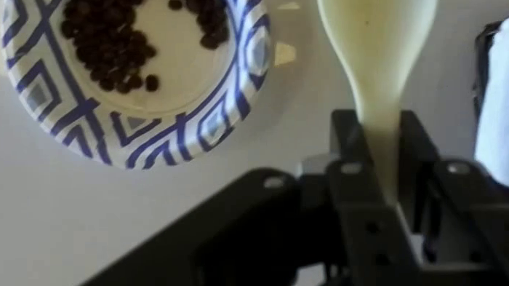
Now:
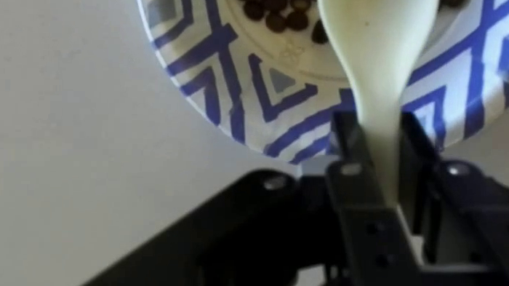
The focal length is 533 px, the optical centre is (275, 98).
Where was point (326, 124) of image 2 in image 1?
[164, 137]
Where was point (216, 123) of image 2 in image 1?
[90, 157]
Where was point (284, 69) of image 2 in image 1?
[138, 114]
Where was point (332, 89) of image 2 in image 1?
[170, 117]
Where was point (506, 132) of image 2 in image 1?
[295, 108]
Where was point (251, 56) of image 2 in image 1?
[112, 113]
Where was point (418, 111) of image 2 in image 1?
[214, 110]
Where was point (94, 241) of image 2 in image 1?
[60, 281]
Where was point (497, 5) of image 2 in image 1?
[237, 31]
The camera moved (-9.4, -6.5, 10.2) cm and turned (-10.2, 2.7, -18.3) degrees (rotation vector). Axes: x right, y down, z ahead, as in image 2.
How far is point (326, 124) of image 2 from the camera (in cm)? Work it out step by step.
In image 1: (164, 137)
Lens distortion: small
Without the rotation = (164, 137) rotated by (10.2, -2.7, 18.3) degrees = (145, 2)
Parallax in x = 145 - 326 = -181 px
Pixels from centre = 145 - 275 = -130 px
Depth = (focal length · move right - pixels from centre · move ahead) / parallax = (533 · (-9.4) - (-130) · 10.2) / (-181) = (-5010.2 - (-1326)) / (-181) = -3684.2 / (-181) = 20.4 cm
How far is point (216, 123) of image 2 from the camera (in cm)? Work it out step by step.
In image 1: (90, 157)
Lens distortion: small
Without the rotation = (90, 157) rotated by (10.2, -2.7, 18.3) degrees = (66, -3)
Parallax in x = 66 - 216 = -150 px
Pixels from centre = 66 - 275 = -209 px
Depth = (focal length · move right - pixels from centre · move ahead) / parallax = (533 · (-9.4) - (-209) · 10.2) / (-150) = (-5010.2 - (-2131.8)) / (-150) = -2878.4 / (-150) = 19.2 cm
